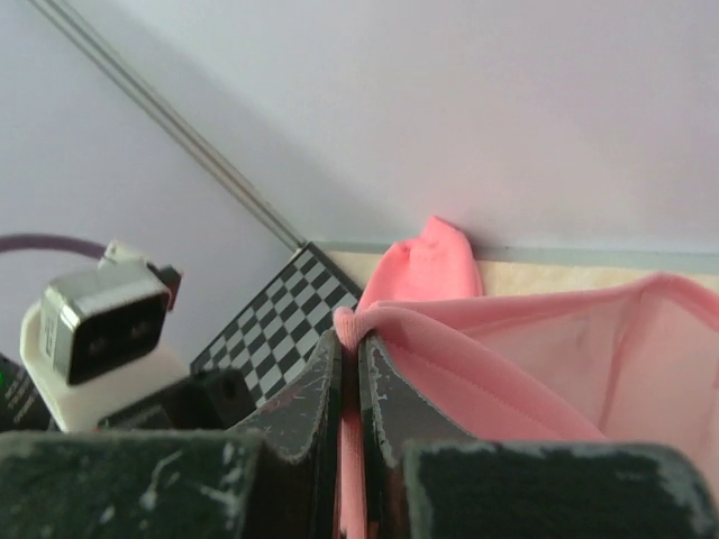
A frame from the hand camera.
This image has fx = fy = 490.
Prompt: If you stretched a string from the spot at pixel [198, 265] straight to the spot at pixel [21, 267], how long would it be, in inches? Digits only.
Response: 10.7

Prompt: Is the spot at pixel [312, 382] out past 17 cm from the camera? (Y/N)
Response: N.

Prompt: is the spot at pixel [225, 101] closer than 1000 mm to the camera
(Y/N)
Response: Y.

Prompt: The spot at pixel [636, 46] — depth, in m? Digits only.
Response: 0.321

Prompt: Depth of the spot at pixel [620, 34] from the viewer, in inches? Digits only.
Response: 12.6

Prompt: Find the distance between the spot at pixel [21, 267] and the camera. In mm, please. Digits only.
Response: 753

